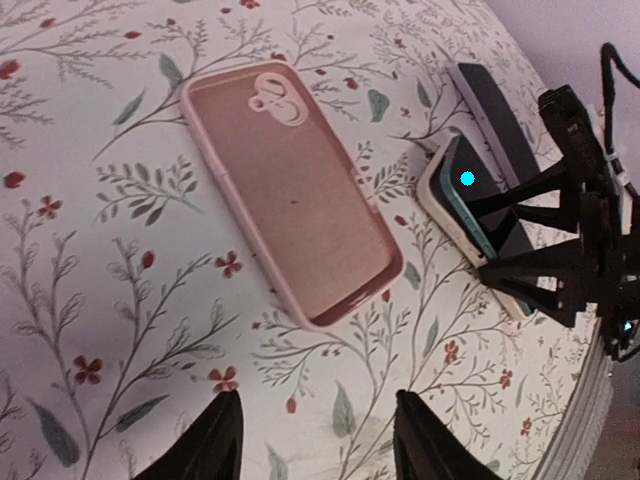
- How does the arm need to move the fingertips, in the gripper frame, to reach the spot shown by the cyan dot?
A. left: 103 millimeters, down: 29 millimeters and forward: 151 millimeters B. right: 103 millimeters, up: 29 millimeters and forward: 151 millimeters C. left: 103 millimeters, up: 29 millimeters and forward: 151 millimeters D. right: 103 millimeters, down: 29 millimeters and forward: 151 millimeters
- B
